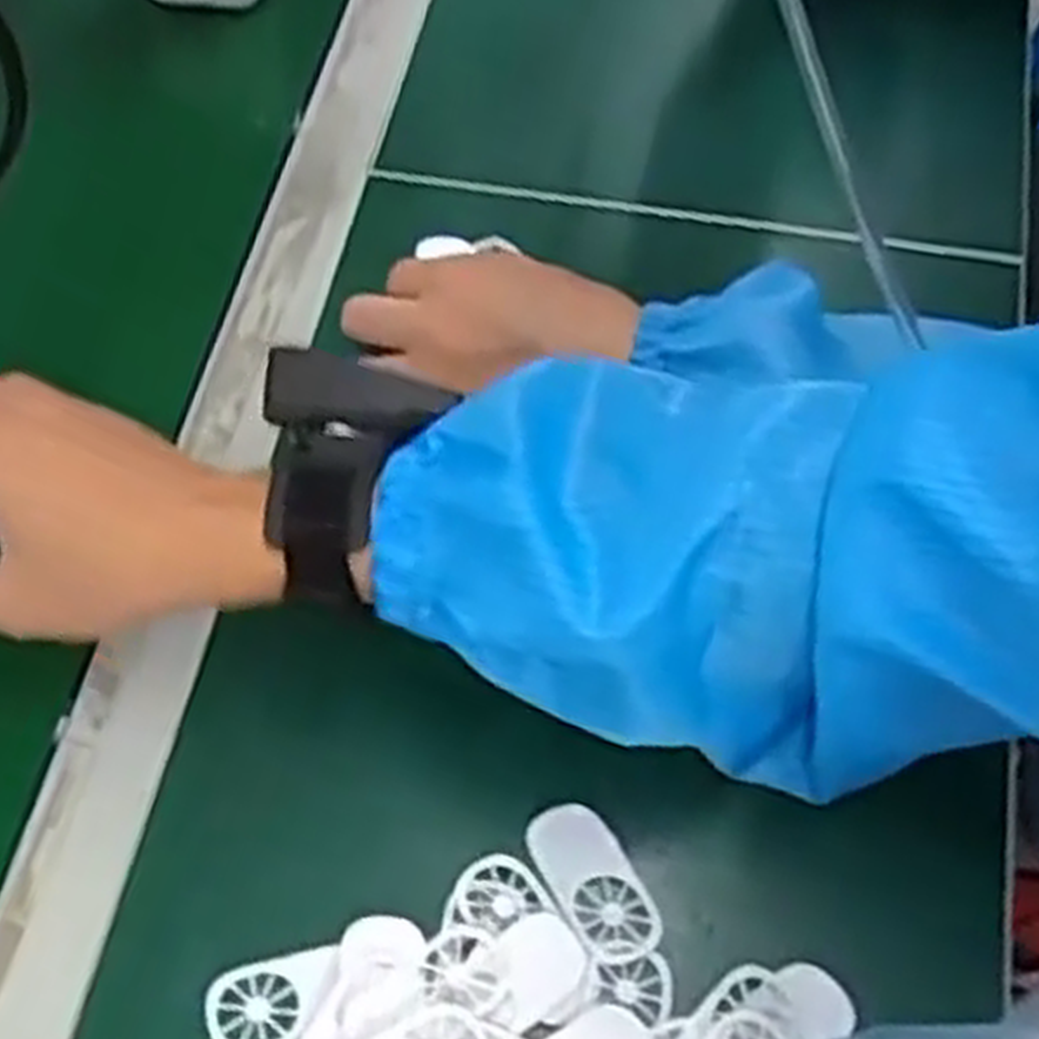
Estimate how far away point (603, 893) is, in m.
0.459
